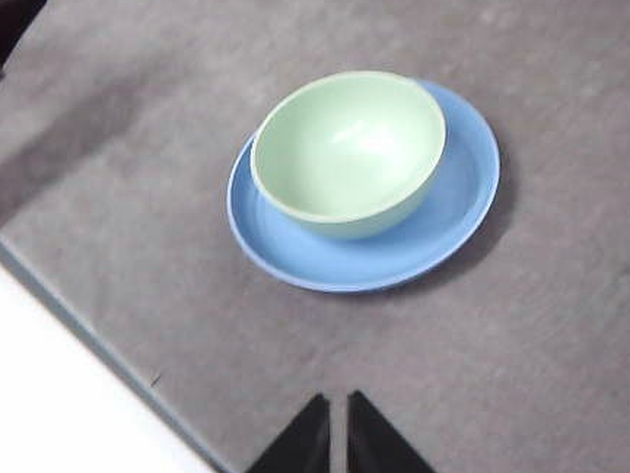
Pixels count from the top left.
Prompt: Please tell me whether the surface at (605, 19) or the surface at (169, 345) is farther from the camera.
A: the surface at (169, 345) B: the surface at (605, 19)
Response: B

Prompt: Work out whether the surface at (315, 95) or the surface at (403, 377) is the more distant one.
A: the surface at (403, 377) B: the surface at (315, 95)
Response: B

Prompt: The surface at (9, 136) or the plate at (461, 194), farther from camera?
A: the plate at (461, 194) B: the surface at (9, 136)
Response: B

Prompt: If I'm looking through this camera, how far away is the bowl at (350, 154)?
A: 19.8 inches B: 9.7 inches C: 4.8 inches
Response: A

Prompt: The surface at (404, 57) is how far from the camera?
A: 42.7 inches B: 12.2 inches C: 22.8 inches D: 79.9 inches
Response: C

